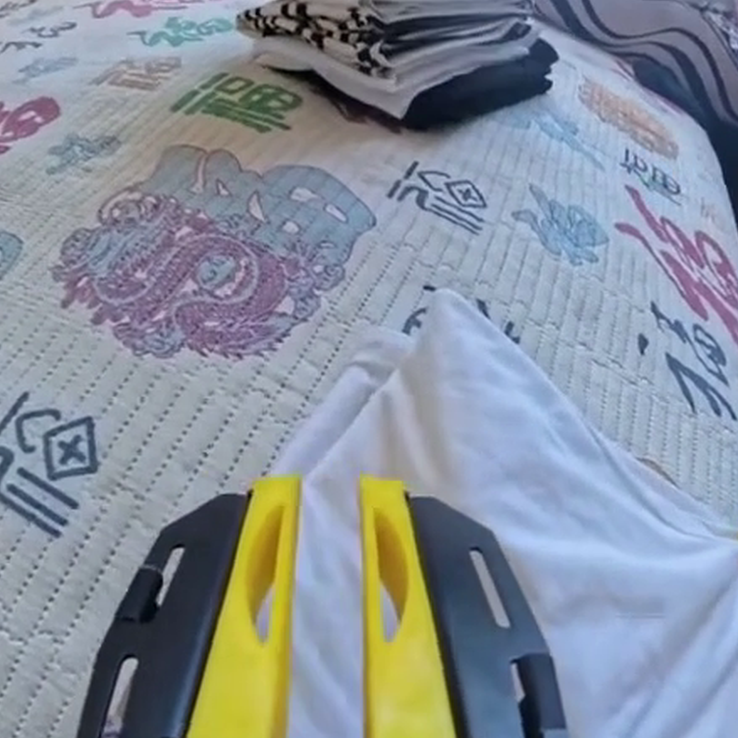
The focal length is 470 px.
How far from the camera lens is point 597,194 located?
45.1 cm

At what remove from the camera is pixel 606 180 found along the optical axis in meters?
0.48

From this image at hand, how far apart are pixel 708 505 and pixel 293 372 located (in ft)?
0.97

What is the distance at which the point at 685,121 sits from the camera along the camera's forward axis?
0.79m

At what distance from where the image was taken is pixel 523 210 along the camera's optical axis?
389mm

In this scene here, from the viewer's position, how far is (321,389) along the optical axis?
249 mm

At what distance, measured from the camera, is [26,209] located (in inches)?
11.17

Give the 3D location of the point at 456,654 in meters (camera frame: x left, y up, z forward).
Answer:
(-0.016, -0.047, 0.069)

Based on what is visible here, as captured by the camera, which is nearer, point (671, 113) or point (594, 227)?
point (594, 227)

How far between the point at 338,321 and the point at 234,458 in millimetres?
102

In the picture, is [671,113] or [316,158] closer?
[316,158]

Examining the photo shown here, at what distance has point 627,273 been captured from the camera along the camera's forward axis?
1.271 feet

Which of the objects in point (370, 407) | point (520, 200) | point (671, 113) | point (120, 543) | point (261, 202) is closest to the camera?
point (120, 543)

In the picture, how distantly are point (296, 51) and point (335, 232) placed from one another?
0.24 metres

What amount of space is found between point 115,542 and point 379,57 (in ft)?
1.33

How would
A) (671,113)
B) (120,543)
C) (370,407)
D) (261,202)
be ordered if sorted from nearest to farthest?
(120,543) < (370,407) < (261,202) < (671,113)

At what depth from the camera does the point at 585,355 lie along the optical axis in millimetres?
315

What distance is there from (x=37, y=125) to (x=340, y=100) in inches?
11.16

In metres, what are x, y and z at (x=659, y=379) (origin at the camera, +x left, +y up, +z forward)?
(-0.223, 0.001, 0.328)

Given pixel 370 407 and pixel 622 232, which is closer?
pixel 370 407

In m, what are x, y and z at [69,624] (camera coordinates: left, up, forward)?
(0.131, -0.106, 0.157)

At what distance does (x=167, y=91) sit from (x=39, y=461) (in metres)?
0.37

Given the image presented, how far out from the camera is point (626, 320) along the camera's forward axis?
0.35 m
